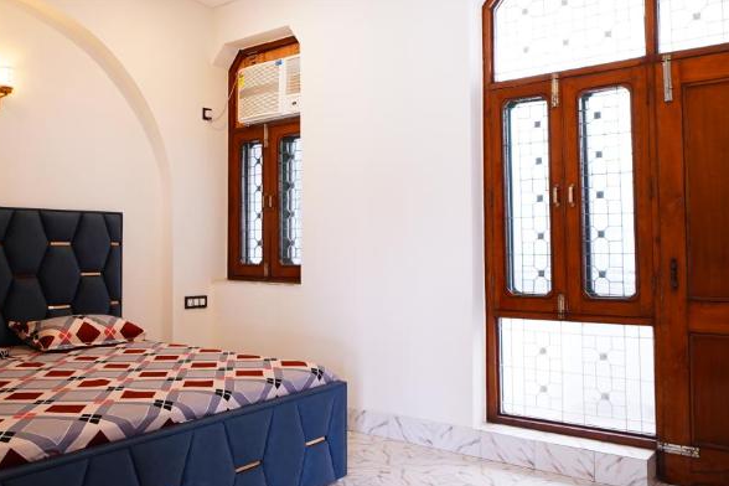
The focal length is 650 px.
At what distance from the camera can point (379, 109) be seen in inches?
170

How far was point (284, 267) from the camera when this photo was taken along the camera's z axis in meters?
5.01

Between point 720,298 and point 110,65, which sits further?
point 110,65

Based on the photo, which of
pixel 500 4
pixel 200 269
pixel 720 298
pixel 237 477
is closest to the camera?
pixel 237 477

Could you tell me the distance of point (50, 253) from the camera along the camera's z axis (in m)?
4.08

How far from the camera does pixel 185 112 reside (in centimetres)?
499

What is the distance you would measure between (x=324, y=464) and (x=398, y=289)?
134 centimetres

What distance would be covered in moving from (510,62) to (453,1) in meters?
0.51

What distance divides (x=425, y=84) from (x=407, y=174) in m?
0.57

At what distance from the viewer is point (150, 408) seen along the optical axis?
248 centimetres

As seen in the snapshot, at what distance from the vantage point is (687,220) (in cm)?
343

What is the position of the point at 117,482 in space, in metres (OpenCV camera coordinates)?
(-0.88, 0.85, 2.25)

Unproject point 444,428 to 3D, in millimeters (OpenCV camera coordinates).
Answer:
(465, 1111, 4007)

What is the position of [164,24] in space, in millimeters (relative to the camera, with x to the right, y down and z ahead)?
(-1544, -1681, 4809)

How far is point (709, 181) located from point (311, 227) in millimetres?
2458

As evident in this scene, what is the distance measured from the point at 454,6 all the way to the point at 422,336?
2.04 meters

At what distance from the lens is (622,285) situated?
3.63 metres

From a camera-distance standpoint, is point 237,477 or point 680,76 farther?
point 680,76

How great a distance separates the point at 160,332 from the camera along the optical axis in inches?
192

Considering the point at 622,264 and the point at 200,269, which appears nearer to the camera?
the point at 622,264

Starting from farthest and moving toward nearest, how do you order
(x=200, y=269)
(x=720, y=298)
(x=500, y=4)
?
(x=200, y=269)
(x=500, y=4)
(x=720, y=298)

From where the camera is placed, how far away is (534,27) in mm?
3941

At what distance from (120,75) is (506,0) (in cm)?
271
